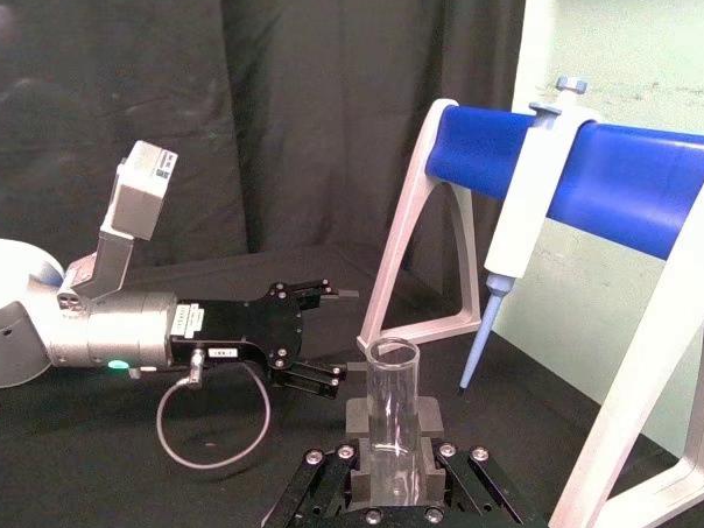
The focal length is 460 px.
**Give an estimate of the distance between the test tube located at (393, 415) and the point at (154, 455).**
31.3 cm

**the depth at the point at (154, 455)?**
37.8 cm

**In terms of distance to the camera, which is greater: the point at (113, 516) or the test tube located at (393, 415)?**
The point at (113, 516)

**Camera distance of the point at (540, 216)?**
31.5 cm

